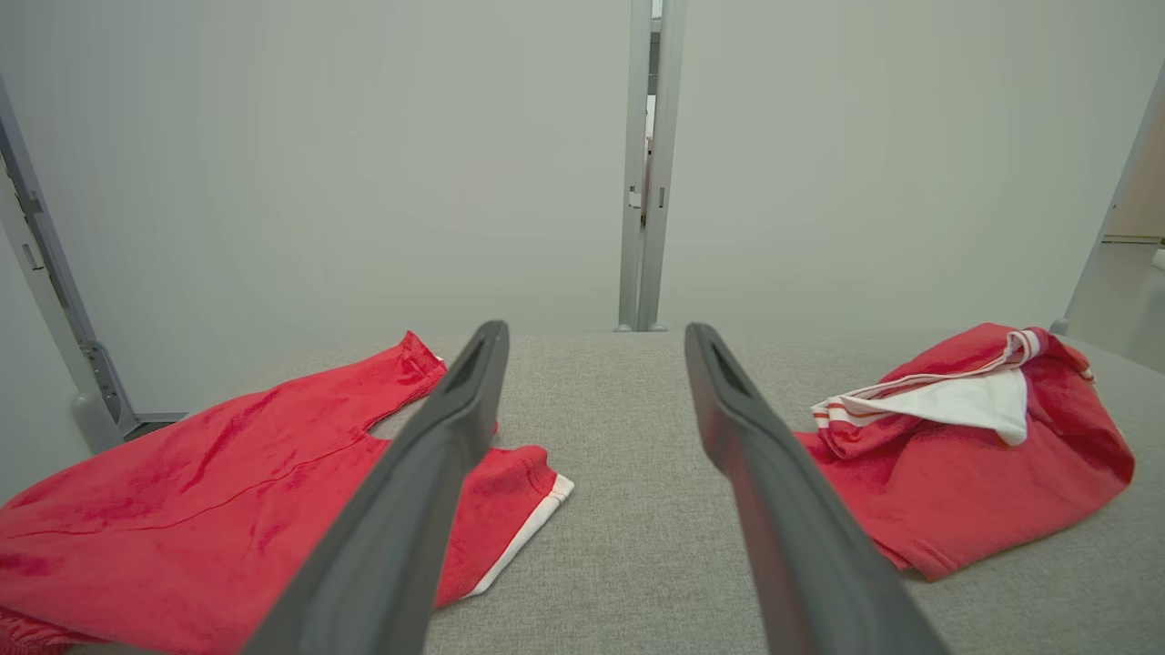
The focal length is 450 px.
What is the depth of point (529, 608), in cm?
23.3
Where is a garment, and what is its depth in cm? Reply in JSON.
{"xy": [972, 456], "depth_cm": 27.6}
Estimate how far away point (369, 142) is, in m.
0.706
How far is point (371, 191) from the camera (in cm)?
73.6
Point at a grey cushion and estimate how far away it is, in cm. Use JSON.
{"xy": [629, 580], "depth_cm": 24.6}
